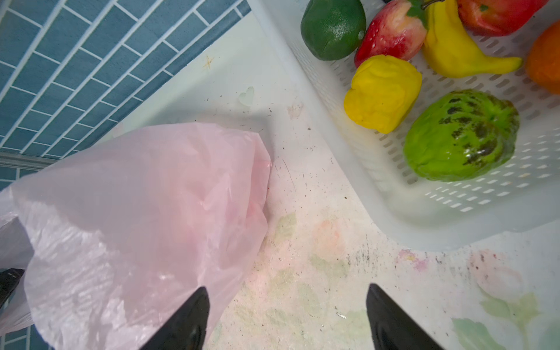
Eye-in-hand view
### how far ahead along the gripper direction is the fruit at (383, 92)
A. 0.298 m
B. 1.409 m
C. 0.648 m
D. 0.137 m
D.

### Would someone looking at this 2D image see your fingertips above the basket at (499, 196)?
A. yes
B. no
B.

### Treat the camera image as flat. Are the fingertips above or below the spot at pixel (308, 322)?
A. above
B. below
A.

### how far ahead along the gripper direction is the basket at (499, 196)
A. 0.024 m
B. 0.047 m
B.

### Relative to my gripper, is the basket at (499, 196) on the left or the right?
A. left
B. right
B.

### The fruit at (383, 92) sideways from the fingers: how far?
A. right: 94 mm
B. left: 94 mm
A.

